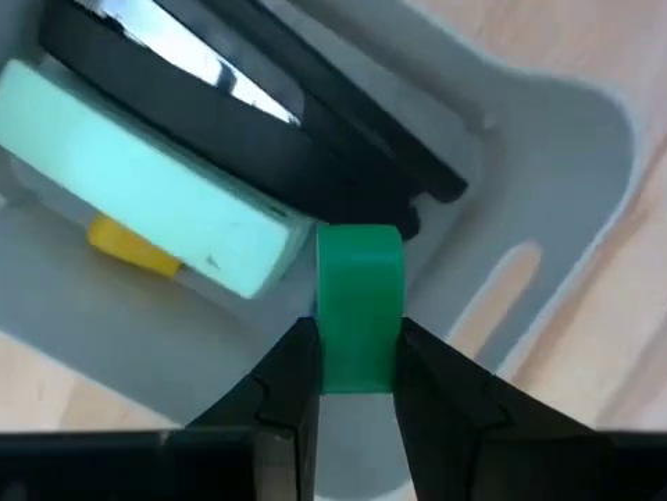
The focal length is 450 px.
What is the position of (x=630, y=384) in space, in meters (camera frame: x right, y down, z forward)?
(0.143, 0.065, 0.222)

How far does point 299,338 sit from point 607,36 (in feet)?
0.61

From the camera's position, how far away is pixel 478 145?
0.631ft

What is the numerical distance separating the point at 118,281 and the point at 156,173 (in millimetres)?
49

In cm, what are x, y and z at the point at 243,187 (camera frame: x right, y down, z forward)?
(-3.2, -2.3, 15.9)

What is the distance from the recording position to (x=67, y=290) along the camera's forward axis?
0.15 meters

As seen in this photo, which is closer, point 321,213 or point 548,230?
point 548,230

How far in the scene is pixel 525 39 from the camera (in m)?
0.19

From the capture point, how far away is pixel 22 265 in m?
0.14

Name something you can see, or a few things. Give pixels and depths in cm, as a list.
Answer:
- small green stapler (357,306): 9.3 cm

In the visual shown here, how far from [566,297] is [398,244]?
0.493 ft

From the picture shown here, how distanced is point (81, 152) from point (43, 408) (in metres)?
0.14

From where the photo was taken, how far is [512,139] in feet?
0.58

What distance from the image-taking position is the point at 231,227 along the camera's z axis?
0.15 m

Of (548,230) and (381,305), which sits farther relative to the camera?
(548,230)

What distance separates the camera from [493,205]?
0.607ft

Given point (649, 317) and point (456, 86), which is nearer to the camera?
point (456, 86)

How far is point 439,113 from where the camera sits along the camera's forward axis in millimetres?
189
